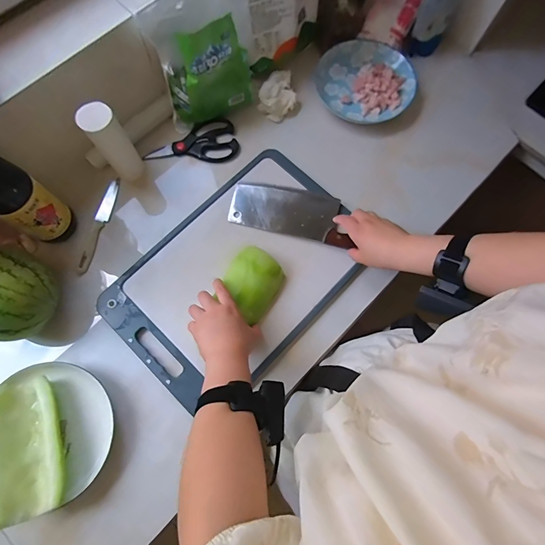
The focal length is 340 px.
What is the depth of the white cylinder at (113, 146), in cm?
56.2
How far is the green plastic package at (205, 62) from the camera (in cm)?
60.0
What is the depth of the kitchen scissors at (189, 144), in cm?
65.3
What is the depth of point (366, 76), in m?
0.681
